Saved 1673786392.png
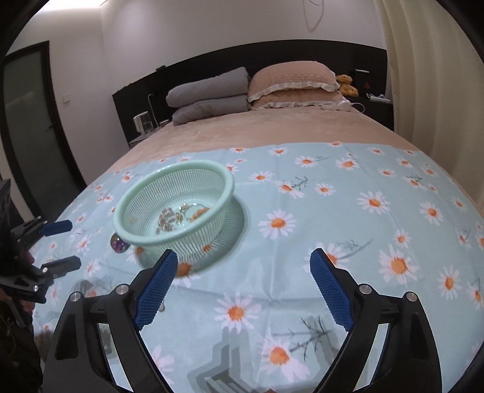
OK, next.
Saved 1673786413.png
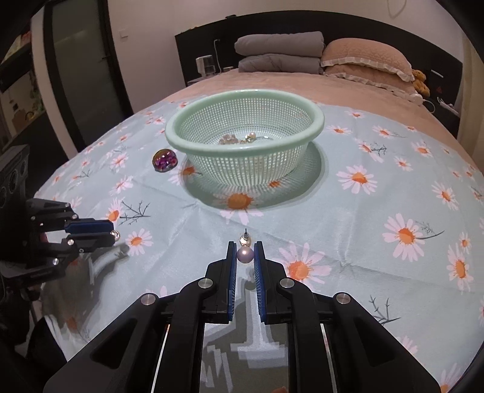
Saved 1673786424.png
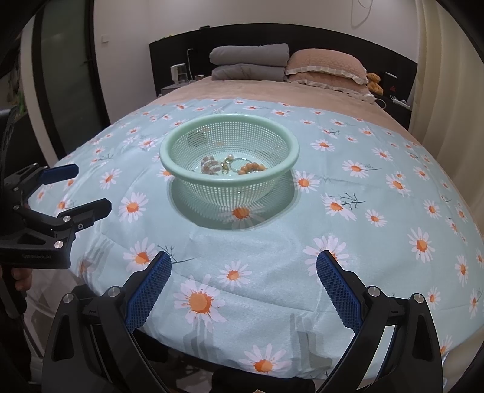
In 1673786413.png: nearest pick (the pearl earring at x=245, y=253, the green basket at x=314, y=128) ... The pearl earring.
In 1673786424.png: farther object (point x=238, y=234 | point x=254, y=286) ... Point x=238, y=234.
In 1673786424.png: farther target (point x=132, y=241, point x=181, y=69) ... Point x=181, y=69.
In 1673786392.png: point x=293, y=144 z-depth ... 53.3 centimeters.
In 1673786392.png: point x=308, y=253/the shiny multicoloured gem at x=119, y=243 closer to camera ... Point x=308, y=253.
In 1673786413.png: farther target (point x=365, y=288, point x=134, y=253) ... Point x=134, y=253.
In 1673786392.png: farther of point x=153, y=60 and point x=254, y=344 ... Point x=153, y=60.
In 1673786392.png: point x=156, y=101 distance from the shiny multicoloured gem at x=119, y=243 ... 185.0 centimeters.
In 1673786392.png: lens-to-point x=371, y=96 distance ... 108.4 centimeters.
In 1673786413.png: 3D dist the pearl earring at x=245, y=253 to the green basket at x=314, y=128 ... 14.2 centimeters.
